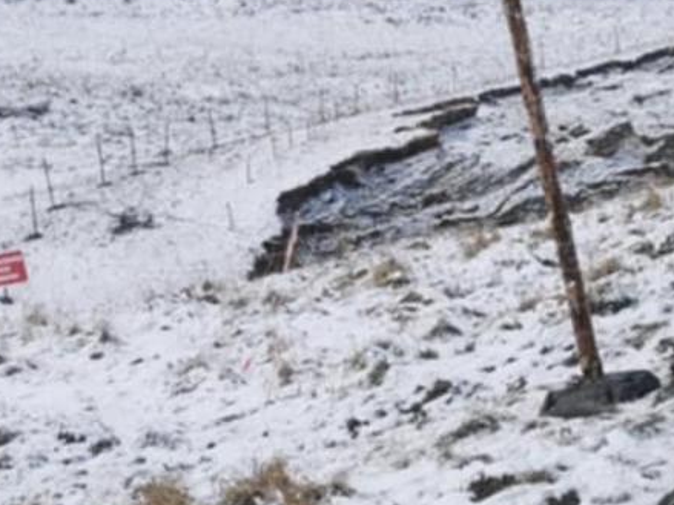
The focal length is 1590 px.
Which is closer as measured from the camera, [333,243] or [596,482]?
[596,482]

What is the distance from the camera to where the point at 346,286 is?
14.6m

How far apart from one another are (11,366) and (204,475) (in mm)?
5296

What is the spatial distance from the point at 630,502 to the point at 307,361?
5148 millimetres

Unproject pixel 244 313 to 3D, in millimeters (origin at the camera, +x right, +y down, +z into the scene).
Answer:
(-779, 532, 14467)

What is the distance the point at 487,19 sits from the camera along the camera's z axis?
41740 millimetres

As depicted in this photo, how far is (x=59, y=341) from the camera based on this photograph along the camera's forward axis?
1491cm

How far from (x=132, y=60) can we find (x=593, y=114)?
1430 cm

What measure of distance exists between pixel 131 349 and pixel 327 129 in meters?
12.6

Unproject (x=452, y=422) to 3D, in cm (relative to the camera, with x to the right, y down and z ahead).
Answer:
(65, 93, 880)

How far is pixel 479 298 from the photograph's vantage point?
12.2 meters

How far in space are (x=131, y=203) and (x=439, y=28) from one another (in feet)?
59.5

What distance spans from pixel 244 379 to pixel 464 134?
1292 centimetres

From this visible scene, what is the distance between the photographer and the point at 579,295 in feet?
27.5

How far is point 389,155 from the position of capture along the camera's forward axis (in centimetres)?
2339

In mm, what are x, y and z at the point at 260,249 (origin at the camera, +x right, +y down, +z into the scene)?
(-923, -56, 20535)

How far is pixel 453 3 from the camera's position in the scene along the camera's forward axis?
151 feet

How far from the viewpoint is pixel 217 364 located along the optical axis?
12605 mm

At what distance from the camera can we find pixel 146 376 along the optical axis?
12943 mm
